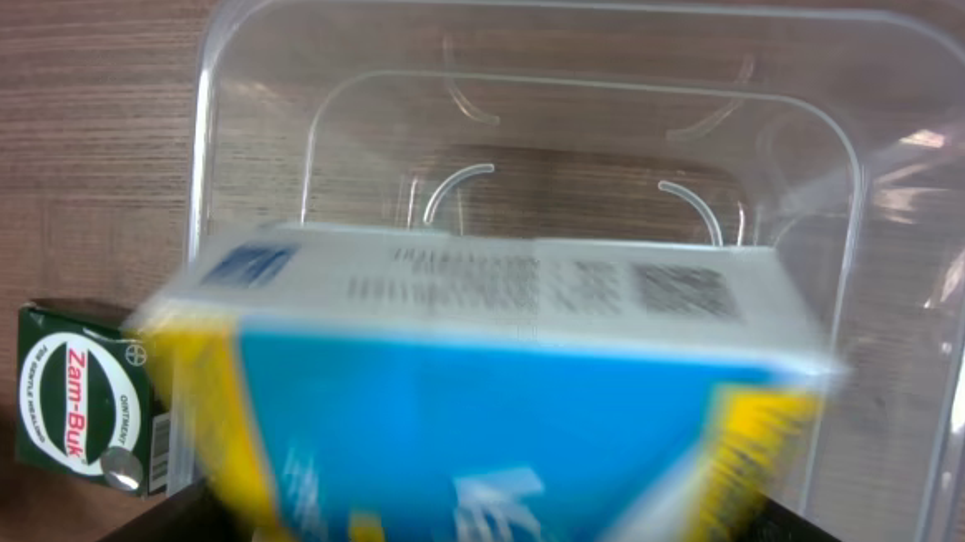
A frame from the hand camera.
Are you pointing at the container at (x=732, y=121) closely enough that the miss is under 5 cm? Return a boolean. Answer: False
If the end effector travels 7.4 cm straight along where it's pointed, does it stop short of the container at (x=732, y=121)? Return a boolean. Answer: True
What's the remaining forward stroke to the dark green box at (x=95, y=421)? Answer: 8.7 cm.
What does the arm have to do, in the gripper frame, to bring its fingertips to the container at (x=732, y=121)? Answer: 8.0 cm to the right / 5.0 cm up / 11.0 cm forward.
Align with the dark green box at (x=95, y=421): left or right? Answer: Left.
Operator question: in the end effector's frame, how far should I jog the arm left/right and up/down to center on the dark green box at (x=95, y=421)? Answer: 14.4 cm to the left / 5.4 cm down.
